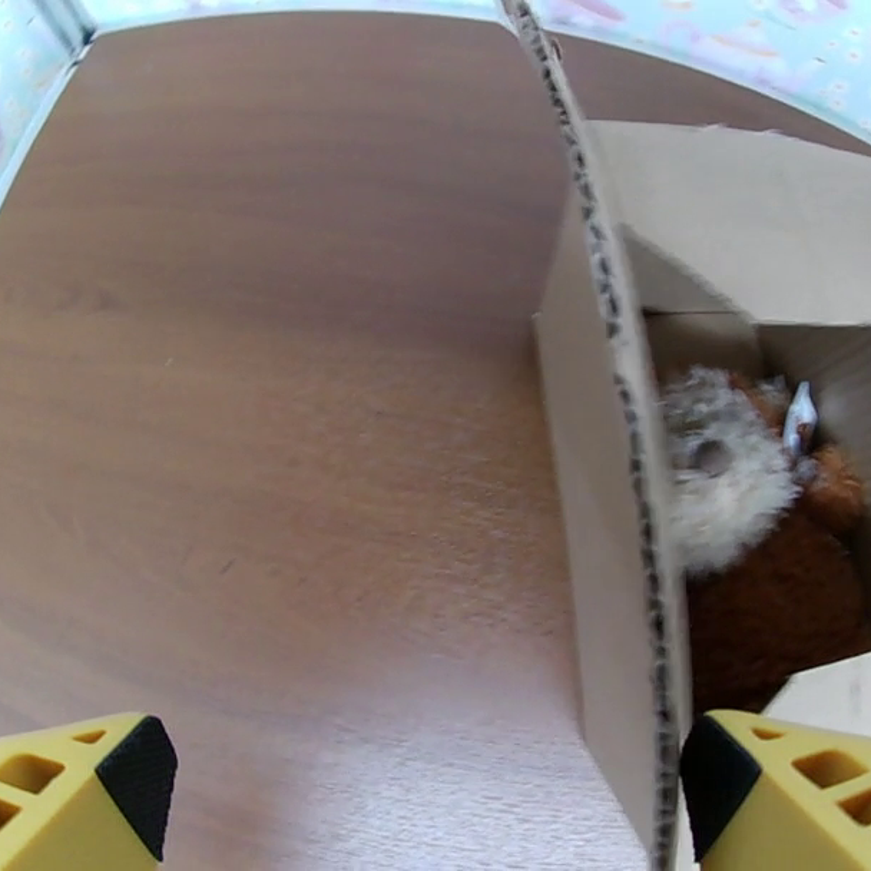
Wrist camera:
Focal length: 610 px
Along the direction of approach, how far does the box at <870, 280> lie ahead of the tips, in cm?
approximately 9.3 cm
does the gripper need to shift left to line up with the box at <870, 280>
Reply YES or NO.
NO
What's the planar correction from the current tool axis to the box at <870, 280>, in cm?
right by 13.5 cm / up by 6.6 cm
